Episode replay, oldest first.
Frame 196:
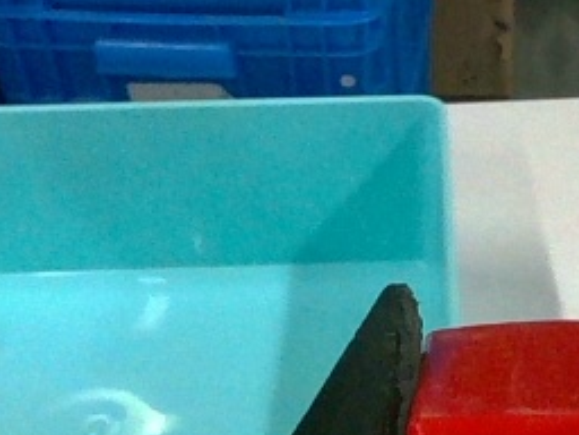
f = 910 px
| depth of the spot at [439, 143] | 0.42 metres. |
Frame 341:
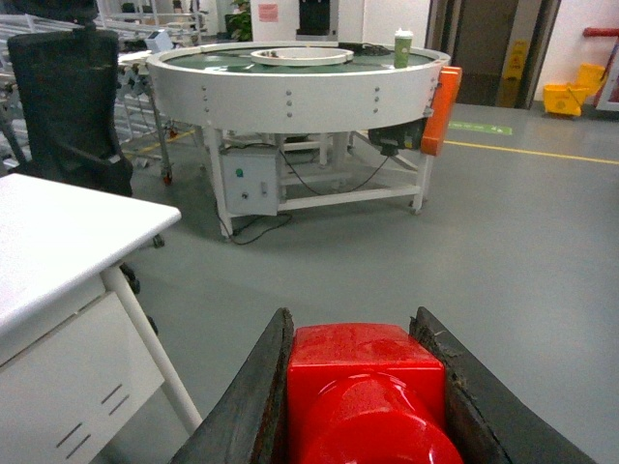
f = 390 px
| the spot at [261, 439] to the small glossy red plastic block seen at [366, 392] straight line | 0.02 metres. |
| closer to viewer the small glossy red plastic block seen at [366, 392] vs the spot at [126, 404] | The small glossy red plastic block seen at [366, 392]. |
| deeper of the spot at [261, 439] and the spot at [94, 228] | The spot at [94, 228]. |
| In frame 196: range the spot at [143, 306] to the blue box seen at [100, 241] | 0.04 metres. |
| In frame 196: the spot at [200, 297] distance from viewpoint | 0.50 metres. |
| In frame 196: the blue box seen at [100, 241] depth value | 0.51 metres. |
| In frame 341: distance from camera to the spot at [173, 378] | 0.91 metres. |
